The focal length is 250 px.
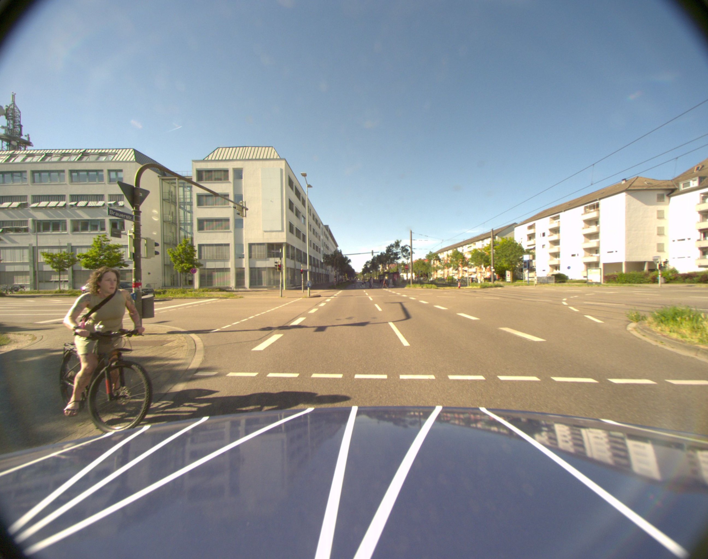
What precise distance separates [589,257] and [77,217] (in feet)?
273

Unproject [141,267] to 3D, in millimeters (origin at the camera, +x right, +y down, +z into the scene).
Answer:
(-30952, -2098, 36033)

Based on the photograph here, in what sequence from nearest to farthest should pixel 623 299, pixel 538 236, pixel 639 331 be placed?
pixel 639 331, pixel 623 299, pixel 538 236

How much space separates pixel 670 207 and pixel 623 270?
12.1 metres

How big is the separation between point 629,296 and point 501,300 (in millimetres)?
9948

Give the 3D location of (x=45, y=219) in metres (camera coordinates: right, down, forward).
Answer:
(-44.23, -8.97, 35.49)

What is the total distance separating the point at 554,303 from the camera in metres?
14.0

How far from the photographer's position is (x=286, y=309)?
45.9 ft

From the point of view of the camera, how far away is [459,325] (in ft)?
26.9

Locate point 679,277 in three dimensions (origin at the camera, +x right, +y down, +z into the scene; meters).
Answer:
(45.02, -0.58, 34.56)

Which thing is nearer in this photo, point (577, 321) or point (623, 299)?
point (577, 321)

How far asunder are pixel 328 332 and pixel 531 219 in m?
73.2

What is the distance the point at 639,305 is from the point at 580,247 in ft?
152

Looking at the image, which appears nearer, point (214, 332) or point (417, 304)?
point (214, 332)

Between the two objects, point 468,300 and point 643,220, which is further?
point 643,220

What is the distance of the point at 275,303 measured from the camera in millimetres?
17542

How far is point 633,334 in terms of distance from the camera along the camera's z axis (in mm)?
6294

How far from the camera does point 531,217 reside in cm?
6506

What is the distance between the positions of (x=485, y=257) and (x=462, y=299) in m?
50.8

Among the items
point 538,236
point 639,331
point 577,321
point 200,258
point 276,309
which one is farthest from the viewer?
point 538,236

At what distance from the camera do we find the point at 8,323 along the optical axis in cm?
1135

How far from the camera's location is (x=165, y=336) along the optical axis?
7782 millimetres

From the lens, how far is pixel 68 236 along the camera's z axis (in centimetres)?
3553
